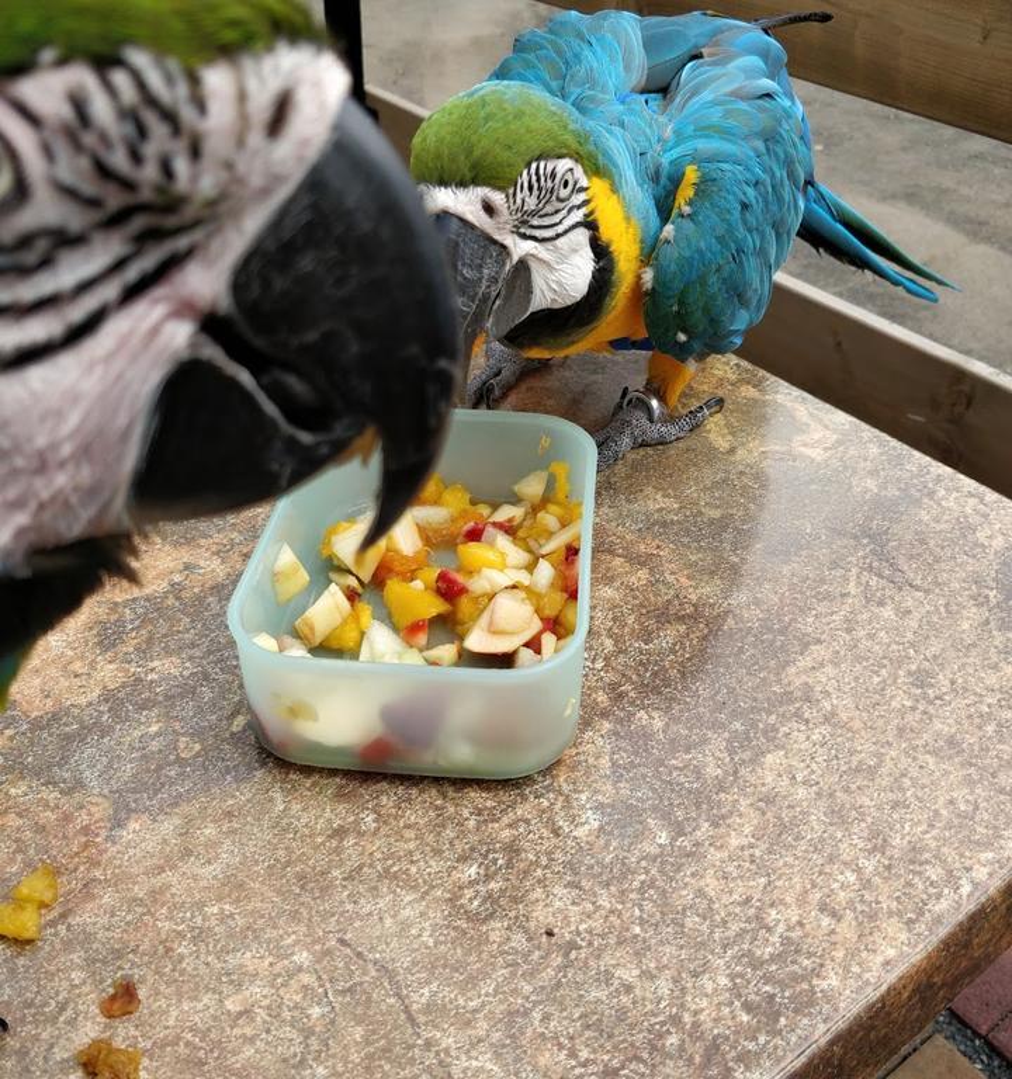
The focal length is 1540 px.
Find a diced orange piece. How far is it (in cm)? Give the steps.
Location: (411, 603)
Edge pixels: (384, 597), (447, 610)
Size in the image = √((447 - 384)² + (610 - 597)²) = 64 px
Physical size ≈ 2.6 cm
Depth = focal length × physical size / size in the image = 1540 × 2.6 / 64 = 62.6 cm
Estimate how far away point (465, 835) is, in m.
0.562
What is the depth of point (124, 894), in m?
0.542
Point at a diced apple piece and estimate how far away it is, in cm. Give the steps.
Location: (503, 617)
Edge pixels: (468, 651), (530, 604)
Size in the image = √((530 - 468)² + (651 - 604)²) = 78 px
Physical size ≈ 3.0 cm
Depth = focal length × physical size / size in the image = 1540 × 3.0 / 78 = 59.2 cm
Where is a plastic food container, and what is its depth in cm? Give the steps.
Location: (408, 693)
Edge pixels: (323, 766), (560, 420)
Size in the image = √((560 - 323)² + (766 - 420)²) = 419 px
Physical size ≈ 15.4 cm
Depth = focal length × physical size / size in the image = 1540 × 15.4 / 419 = 56.6 cm
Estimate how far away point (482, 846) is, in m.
0.558
